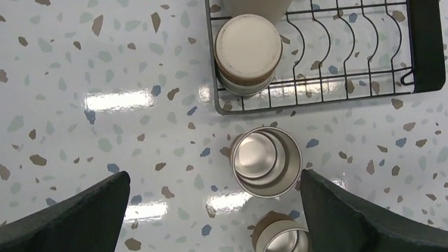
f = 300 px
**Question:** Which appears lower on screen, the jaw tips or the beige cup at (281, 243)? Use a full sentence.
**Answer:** In the image, the beige cup at (281, 243) appears lower than the jaw tips.

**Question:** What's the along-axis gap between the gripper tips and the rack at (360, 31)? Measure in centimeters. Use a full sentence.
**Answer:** The fingertips would come level with the rack at (360, 31) after a forward move of 29.8 centimeters.

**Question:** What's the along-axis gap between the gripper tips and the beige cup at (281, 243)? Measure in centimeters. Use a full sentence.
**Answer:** The fingertips would come level with the beige cup at (281, 243) after a forward move of 6.9 centimeters.

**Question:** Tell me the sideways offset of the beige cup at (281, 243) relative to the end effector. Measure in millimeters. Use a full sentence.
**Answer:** Lining my fingers up with the beige cup at (281, 243) takes a sideways move of 77 millimeters right.

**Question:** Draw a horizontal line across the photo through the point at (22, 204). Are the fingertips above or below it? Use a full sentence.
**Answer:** In the photo, the fingertips are above the point at (22, 204).

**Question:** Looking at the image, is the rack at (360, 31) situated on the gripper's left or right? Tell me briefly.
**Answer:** The rack at (360, 31) is positioned to the gripper's right.

